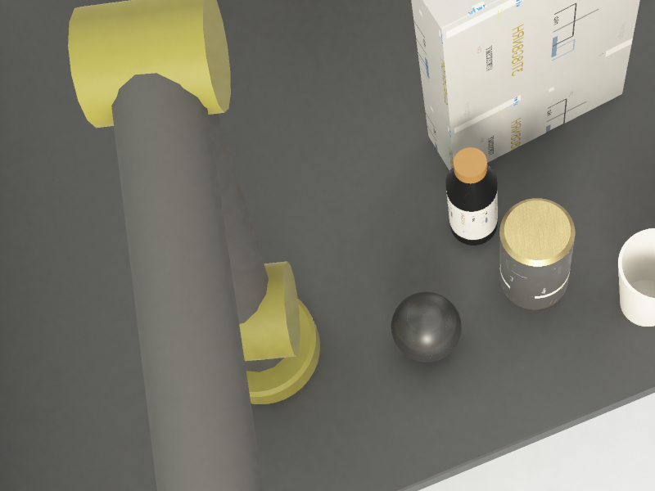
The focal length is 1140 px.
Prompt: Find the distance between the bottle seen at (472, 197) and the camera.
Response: It's 41.1 inches away.

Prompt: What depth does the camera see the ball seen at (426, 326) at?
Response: Estimated at 41.1 inches.

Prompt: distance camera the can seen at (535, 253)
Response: The depth is 39.2 inches.

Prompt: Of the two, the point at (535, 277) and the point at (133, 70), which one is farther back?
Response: The point at (535, 277) is deeper.

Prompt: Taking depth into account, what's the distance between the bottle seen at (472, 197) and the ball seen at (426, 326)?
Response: I'd say 5.0 inches.

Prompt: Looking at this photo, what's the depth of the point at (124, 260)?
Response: That's 46.7 inches.

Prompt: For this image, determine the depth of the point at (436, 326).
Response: Looks like 41.1 inches.

